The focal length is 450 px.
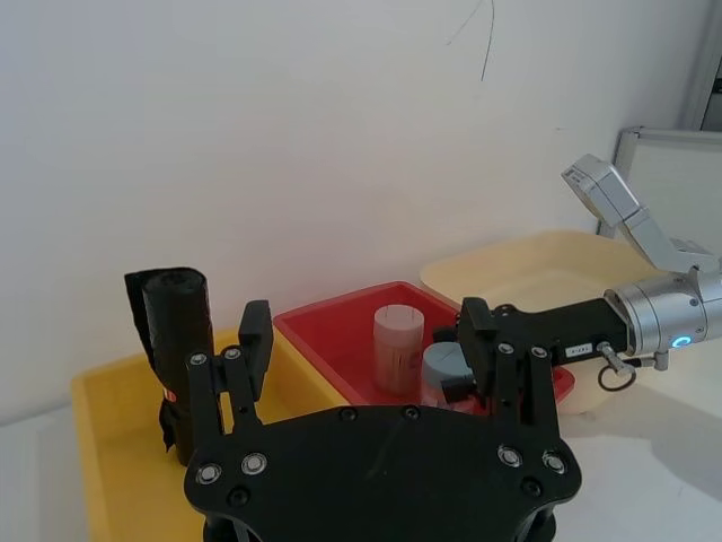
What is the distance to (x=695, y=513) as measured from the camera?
14.59 inches

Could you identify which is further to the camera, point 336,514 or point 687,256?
point 687,256

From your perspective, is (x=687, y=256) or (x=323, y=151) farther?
(x=323, y=151)

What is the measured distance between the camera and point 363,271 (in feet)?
2.014

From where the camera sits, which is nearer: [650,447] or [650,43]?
[650,447]

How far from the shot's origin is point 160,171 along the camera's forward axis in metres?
0.434

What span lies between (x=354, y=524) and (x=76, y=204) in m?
0.424

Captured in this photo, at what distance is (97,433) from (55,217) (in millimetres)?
207

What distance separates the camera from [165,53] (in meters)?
0.406

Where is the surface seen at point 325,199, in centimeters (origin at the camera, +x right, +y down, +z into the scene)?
(-4.2, -8.9, 54.0)

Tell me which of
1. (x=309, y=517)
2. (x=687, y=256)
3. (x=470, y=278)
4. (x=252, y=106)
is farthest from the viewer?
(x=470, y=278)

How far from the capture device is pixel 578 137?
0.801m

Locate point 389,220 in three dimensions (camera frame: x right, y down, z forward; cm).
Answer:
(4.0, -7.1, 60.4)

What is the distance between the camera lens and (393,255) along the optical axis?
630 mm

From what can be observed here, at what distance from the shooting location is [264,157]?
1.583 feet

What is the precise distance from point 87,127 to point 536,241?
673mm

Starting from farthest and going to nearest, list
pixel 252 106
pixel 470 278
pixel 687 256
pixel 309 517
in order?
pixel 470 278 → pixel 252 106 → pixel 687 256 → pixel 309 517

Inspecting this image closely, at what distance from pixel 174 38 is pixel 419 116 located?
30.5 centimetres

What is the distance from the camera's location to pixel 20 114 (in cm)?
36.9

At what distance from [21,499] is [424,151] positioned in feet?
1.854

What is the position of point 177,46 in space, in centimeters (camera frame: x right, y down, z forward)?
(-17.0, -21.0, 41.0)

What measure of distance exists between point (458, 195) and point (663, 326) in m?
0.380

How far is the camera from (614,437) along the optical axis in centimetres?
44.6
